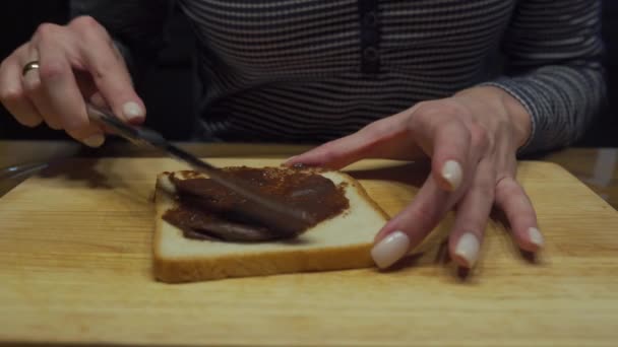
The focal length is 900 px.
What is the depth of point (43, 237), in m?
0.46
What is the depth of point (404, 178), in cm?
54.4
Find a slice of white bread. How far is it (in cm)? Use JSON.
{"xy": [267, 256], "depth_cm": 42.4}
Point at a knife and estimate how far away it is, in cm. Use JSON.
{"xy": [255, 200], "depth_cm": 44.0}
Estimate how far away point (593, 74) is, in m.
0.63
